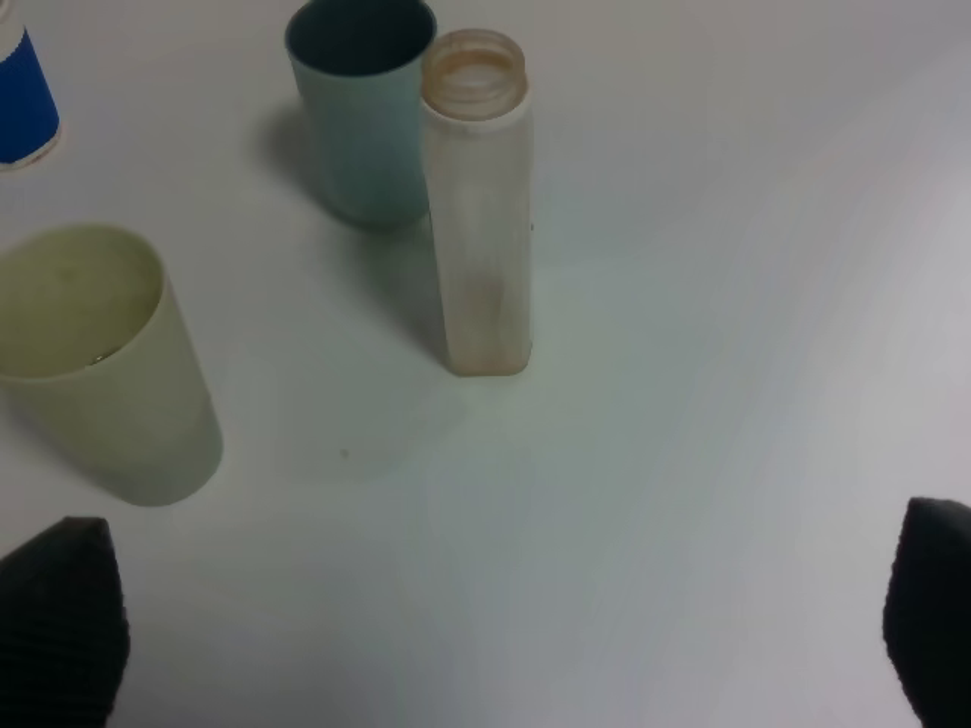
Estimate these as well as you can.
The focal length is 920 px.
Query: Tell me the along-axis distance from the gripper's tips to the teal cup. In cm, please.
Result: About 38.0 cm along the axis.
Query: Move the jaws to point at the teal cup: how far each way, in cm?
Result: Shift 5.6 cm to the left and 4.0 cm up.
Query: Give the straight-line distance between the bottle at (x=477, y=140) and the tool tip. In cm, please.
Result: The fingertips are 21.7 cm from the bottle at (x=477, y=140).
